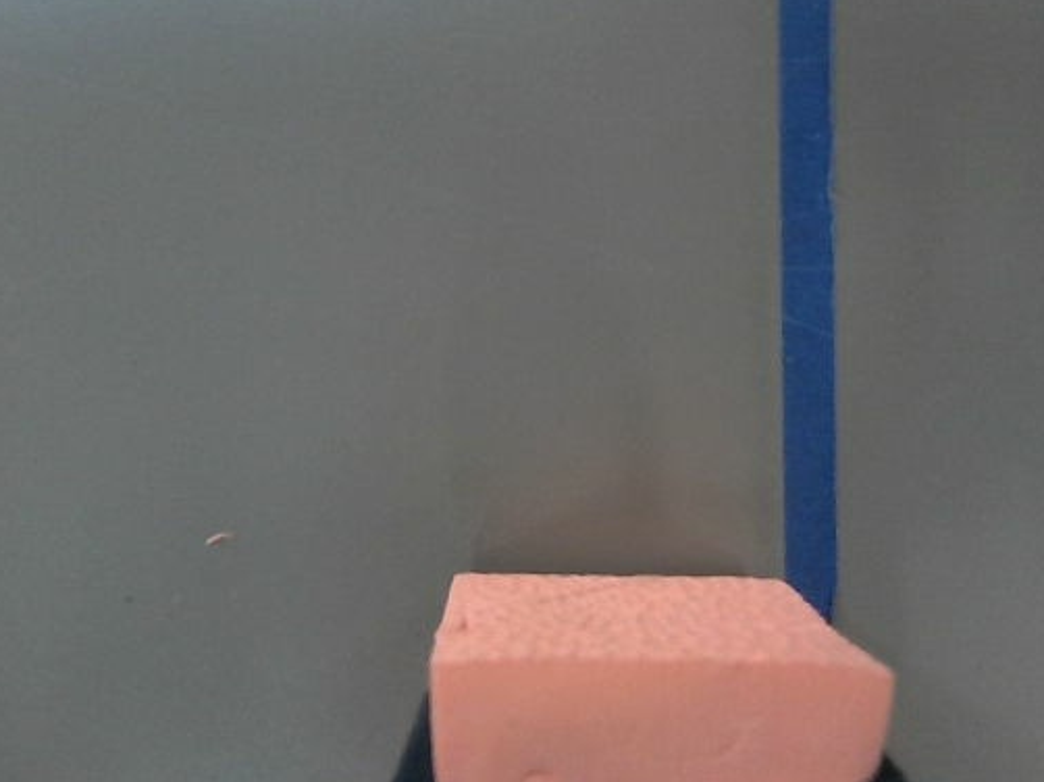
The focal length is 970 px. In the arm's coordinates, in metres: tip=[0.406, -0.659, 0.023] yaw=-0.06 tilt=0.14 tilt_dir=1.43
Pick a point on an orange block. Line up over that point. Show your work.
Orange block: pixel (643, 731)
Spot straight below the gripper: (629, 737)
Offset right in the image ≈ -0.001 m
Offset up in the image ≈ 0.013 m
Image right, in the arm's axes = (cos(yaw), sin(yaw)) = (cos(-0.06), sin(-0.06)) = (0.998, -0.060)
Image up, in the arm's axes = (-sin(yaw), cos(yaw)) = (0.060, 0.998)
Move = offset right × image right + offset up × image up = -0.001 × (0.998, -0.060) + 0.013 × (0.060, 0.998) = (0.000, 0.013) m
Target = tip + move = (0.406, -0.659) + (0.000, 0.013) = (0.406, -0.646) m
Length of the move = √(0.000² + 0.013²) = 0.013 m
Lined up before moving (within 0.02 m)? 0.013 < 0.02, so yes
